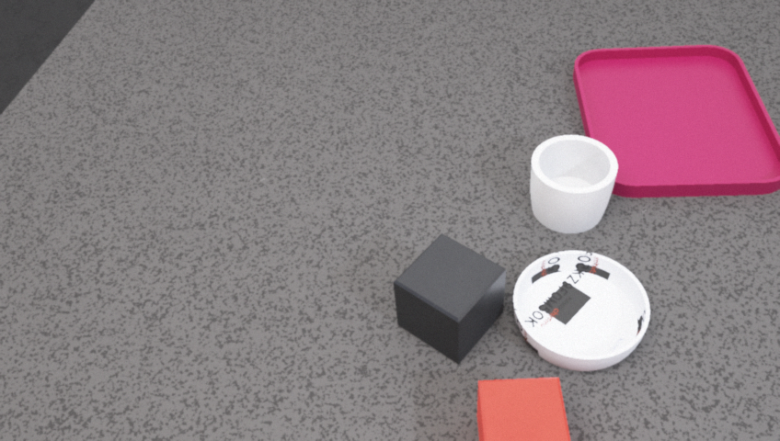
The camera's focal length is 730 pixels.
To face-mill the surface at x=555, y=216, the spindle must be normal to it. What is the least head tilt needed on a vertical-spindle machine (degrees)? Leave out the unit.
85
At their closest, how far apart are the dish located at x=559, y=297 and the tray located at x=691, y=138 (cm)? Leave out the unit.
7
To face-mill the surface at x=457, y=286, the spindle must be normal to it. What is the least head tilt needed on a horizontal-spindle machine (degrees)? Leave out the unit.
90
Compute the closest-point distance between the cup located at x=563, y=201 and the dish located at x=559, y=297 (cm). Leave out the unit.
3
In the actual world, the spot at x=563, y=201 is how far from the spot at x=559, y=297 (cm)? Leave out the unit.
6
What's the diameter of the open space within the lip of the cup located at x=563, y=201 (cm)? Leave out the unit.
4
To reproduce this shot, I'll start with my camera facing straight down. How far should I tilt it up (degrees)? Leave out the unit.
42
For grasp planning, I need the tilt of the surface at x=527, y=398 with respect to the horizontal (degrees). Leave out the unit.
0
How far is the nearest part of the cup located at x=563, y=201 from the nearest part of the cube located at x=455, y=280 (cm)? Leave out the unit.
7
